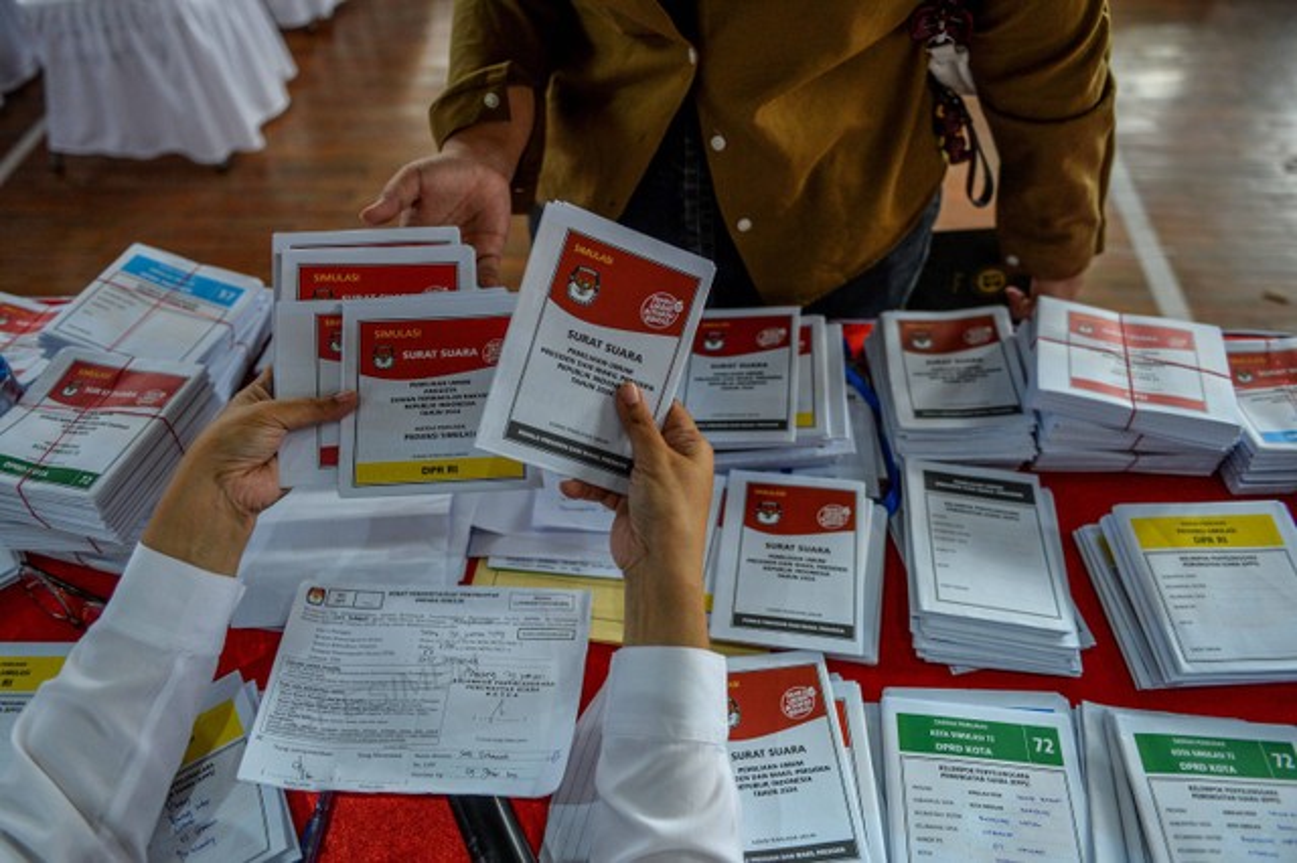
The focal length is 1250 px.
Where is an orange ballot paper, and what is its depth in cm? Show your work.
Location: (590, 343)
Edges: (542, 466), (637, 233)
Size in pixels = sqrt((637 - 542)^2 + (466 - 233)^2) = 252 px
Physical size ≈ 16.7 cm
Distance from the camera = focal length * physical size / size in pixels = 1250 * 16.7 / 252 = 82.8 cm
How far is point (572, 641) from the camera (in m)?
0.871
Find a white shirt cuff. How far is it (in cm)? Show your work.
Location: (173, 602)
Edges: (114, 592), (232, 614)
Size in pixels = sqrt((232 - 114)^2 + (614 - 592)^2) = 120 px
Physical size ≈ 7.7 cm
Distance from the camera = focal length * physical size / size in pixels = 1250 * 7.7 / 120 = 80.2 cm
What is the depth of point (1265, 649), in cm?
87.6
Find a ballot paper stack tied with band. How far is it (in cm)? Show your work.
Location: (169, 315)
Edges: (65, 306), (268, 325)
Size in pixels = sqrt((268 - 65)^2 + (325 - 306)^2) = 204 px
Physical size ≈ 17.8 cm
Distance from the camera = focal length * physical size / size in pixels = 1250 * 17.8 / 204 = 109.1 cm
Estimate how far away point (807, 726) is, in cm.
84.2
